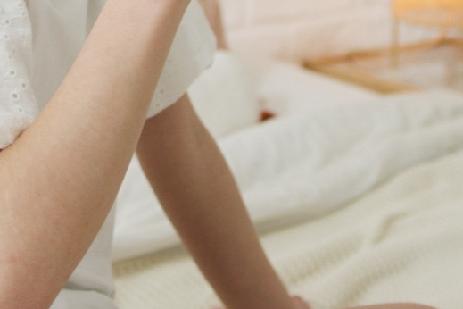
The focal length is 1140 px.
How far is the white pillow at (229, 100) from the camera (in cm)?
171.2
